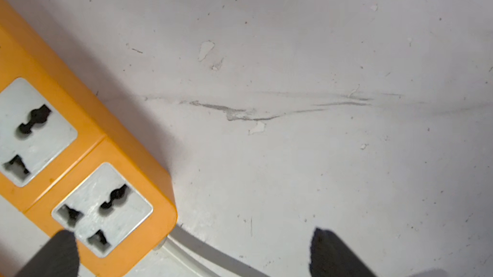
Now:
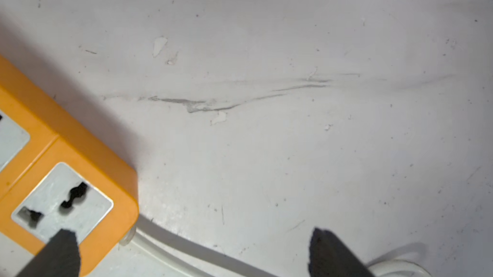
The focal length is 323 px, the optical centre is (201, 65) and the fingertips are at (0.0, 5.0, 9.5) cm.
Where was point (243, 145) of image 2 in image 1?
[278, 157]
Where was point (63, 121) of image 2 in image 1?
[107, 120]
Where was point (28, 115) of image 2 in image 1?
[78, 113]
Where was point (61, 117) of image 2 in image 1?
[105, 115]
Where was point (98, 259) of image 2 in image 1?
[133, 262]
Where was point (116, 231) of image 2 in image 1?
[153, 236]
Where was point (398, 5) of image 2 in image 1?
[445, 28]
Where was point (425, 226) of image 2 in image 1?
[449, 254]
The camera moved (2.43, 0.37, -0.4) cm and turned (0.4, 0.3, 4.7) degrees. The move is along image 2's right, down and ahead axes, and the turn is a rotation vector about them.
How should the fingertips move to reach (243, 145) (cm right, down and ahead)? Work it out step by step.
In image 1: (278, 157)
Lens distortion: small
With the camera's turn undone = (278, 157) rotated by (-0.4, -0.3, -4.7) degrees = (284, 153)
Disparity in x = 284 − 243 = 41 px
Pixels from centre = 284 − 201 = 83 px
Depth = (focal length × move right − pixels from centre × move ahead) ÷ disparity = (323 × 2.43 − 83 × (-0.4)) ÷ 41 = (784.89 − (-33.2)) ÷ 41 = 818.09 ÷ 41 = 20.0 cm
Right of the camera ≈ 2.6 cm
Down from the camera ≈ 4.6 cm
From the fingertips = (right, down, depth) − fingertips = (2.6, 4.6, 20.0) − (0.0, 5.0, 9.5) = (2.6, -0.4, 10.5) cm
Would closing now pinch that exact spot? no
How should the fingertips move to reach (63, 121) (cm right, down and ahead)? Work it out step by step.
In image 1: (107, 120)
Lens distortion: small
With the camera's turn undone = (107, 120) rotated by (-0.4, -0.3, -4.7) degrees = (110, 130)
Disparity in x = 110 − 63 = 47 px
Pixels from centre = 110 − 201 = -91 px
Depth = (focal length × move right − pixels from centre × move ahead) ÷ disparity = (323 × 2.43 − (-91) × (-0.4)) ÷ 47 = (784.89 − 36.4) ÷ 47 = 748.49 ÷ 47 = 15.9 cm
Right of the camera ≈ -6.8 cm
Down from the camera ≈ 2.6 cm
From the fingertips = (right, down, depth) − fingertips = (-6.8, 2.6, 15.9) − (0.0, 5.0, 9.5) = (-6.8, -2.4, 6.4) cm
Would closing now pinch that exact spot? no
